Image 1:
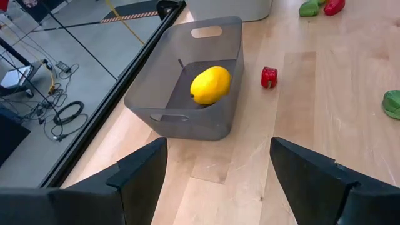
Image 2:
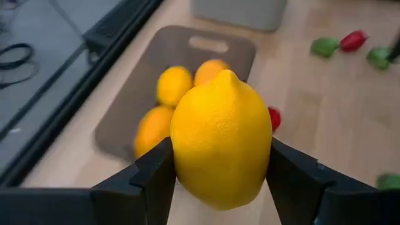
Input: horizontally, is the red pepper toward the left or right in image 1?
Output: Right.
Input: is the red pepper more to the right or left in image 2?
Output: Right.
